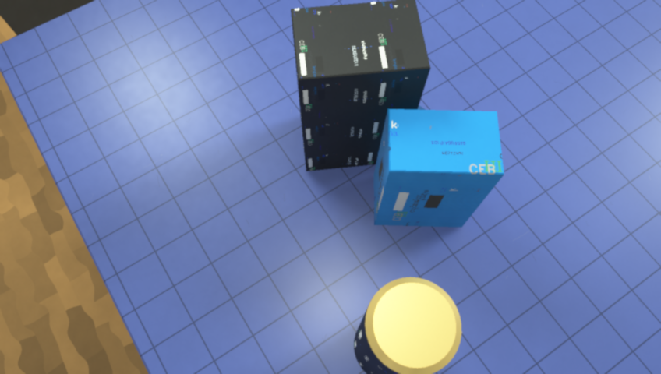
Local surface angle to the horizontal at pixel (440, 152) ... 0°
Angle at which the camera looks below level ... 68°
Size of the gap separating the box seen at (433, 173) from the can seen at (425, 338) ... 7 centimeters
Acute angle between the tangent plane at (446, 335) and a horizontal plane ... 0°
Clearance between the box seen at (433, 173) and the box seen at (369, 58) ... 1 centimeter
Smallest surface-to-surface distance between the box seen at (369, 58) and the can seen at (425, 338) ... 13 centimeters
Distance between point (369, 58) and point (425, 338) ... 18 centimeters
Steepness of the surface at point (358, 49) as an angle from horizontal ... 0°
